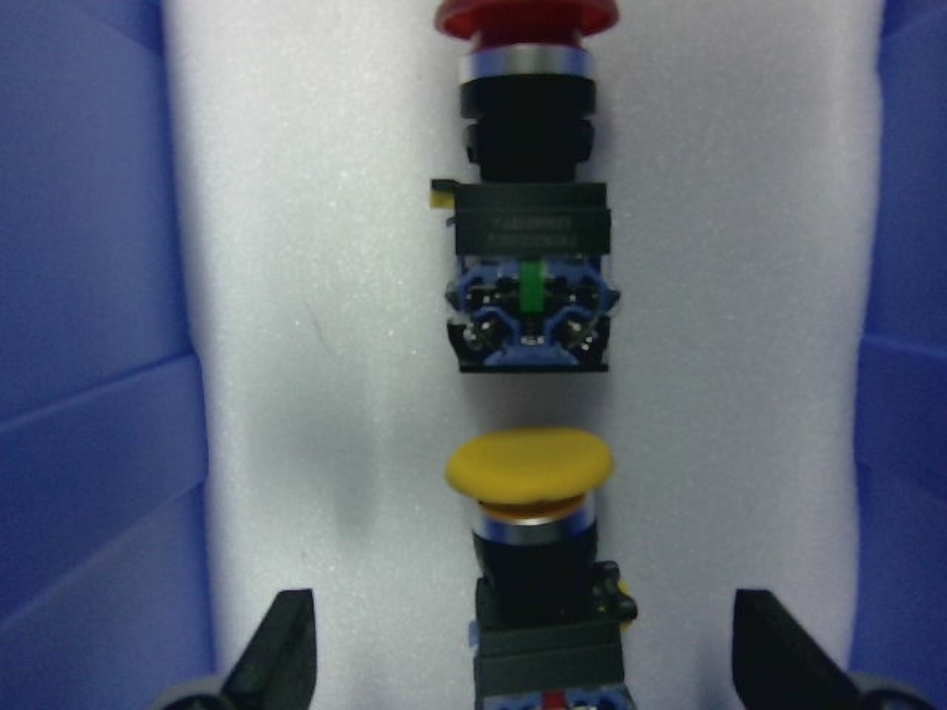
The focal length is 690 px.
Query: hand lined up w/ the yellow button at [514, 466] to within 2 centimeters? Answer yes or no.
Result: no
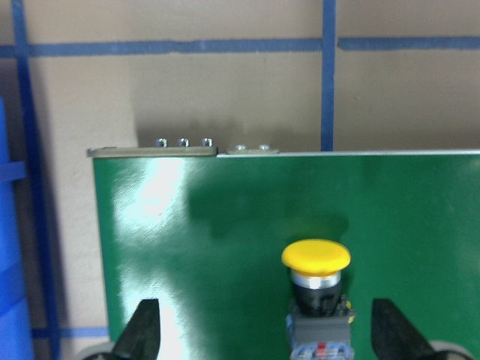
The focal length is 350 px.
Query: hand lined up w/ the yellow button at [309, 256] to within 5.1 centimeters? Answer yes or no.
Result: yes
